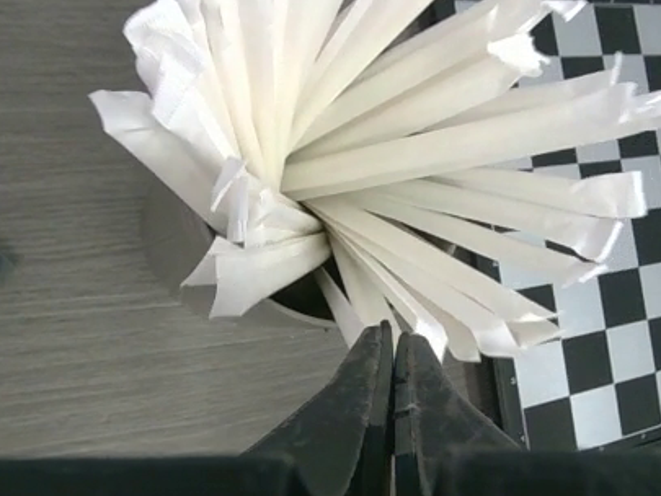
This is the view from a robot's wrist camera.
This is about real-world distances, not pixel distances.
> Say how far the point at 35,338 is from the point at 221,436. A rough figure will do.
104 mm
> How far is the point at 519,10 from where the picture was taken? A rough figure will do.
207 mm
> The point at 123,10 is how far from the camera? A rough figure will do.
382 mm
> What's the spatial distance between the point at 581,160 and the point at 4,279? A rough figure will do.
339 mm
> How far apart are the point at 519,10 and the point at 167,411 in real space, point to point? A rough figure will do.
264 mm
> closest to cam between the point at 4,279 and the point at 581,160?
the point at 4,279
